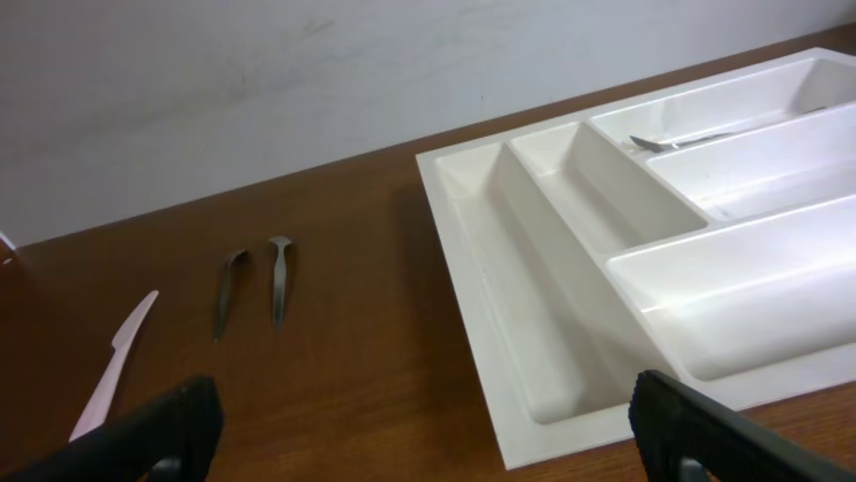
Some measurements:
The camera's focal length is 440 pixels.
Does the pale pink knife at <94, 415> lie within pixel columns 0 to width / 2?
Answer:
Yes
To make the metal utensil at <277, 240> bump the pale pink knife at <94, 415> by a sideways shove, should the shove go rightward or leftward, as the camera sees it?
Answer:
Leftward
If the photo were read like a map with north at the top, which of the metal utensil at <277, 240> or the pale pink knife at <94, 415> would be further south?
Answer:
The pale pink knife
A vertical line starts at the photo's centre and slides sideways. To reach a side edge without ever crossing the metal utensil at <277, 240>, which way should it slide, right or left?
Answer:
Right
